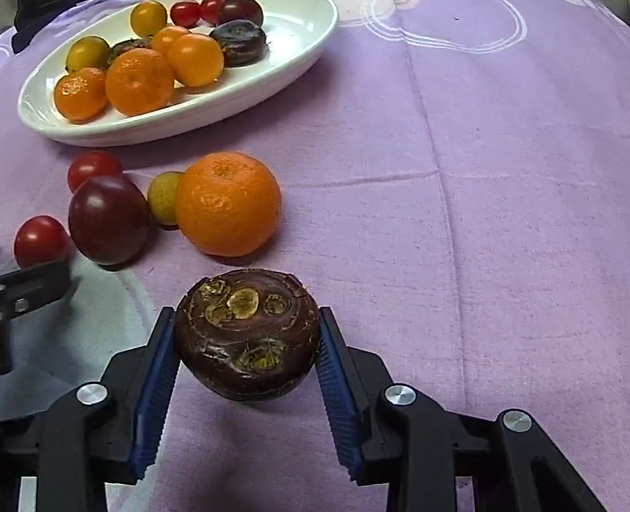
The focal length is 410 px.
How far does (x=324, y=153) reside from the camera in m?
0.210

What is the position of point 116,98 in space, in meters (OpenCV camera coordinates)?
(-0.120, -0.096, 0.212)

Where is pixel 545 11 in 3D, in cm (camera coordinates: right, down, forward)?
(23.4, -22.0, 28.9)

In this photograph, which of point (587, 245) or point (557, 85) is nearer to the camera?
point (587, 245)

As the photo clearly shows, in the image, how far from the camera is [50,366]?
0.145 metres

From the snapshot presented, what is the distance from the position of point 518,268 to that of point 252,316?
0.115 meters

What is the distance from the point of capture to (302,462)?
0.123 meters

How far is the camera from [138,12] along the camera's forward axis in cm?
29.7

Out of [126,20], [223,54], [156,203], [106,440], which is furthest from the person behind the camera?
[126,20]

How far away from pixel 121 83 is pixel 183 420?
0.193 metres

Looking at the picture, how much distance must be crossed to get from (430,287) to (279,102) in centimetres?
15.3

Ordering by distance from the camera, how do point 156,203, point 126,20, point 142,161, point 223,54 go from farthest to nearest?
point 126,20
point 223,54
point 142,161
point 156,203

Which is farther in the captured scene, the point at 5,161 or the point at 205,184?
the point at 5,161

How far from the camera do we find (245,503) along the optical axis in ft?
0.378

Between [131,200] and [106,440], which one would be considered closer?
[106,440]

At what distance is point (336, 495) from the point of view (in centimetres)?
11.6

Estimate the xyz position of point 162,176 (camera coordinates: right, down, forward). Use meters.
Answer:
(-0.073, -0.037, 0.181)

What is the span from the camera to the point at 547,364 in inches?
5.15

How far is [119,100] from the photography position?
0.696ft

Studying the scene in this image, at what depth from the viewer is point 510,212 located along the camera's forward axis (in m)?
0.174

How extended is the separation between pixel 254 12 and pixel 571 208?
0.263 m

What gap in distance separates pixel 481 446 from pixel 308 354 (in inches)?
2.08

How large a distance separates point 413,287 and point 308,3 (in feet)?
0.838
